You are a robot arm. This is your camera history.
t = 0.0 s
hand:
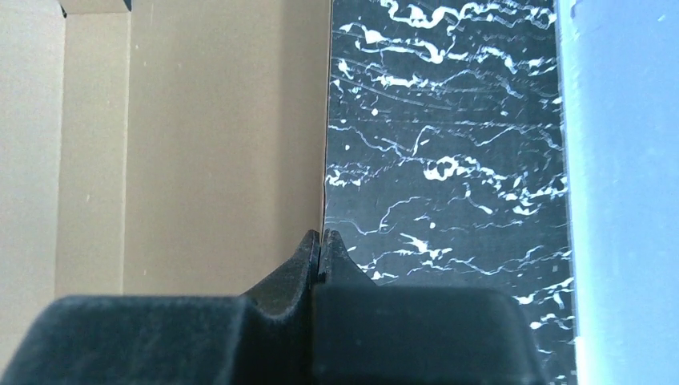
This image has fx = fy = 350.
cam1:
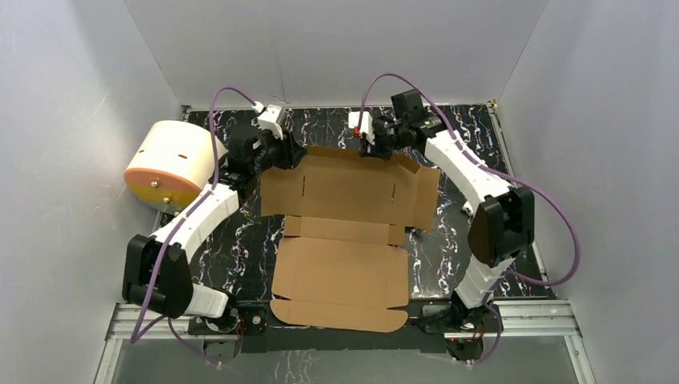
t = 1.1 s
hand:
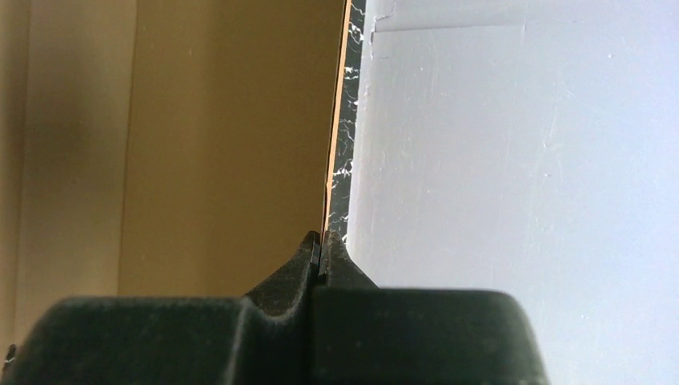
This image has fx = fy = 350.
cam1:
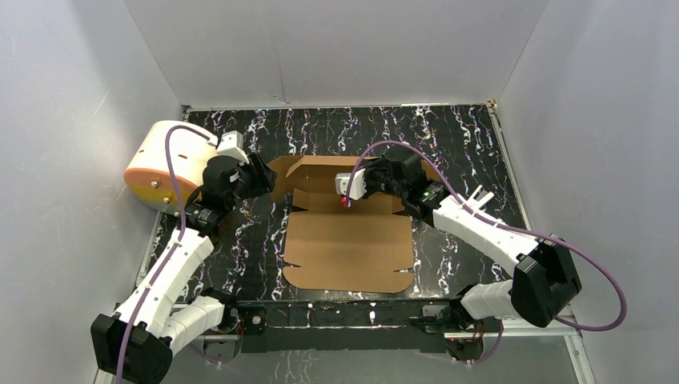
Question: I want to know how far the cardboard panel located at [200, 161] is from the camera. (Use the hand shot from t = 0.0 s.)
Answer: 26.7 centimetres

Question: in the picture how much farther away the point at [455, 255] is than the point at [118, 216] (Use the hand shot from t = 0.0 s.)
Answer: 11.6 centimetres

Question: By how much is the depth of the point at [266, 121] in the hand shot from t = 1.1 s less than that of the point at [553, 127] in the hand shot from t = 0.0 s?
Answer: 23.2 centimetres

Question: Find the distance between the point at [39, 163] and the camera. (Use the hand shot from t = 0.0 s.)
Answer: 26.9 centimetres

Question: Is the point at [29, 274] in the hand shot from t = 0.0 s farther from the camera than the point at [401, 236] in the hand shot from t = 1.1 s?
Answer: no

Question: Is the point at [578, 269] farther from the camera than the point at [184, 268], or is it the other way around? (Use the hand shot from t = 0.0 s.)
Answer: the point at [578, 269]

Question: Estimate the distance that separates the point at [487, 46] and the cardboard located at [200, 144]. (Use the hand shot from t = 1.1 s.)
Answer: 45.5 centimetres

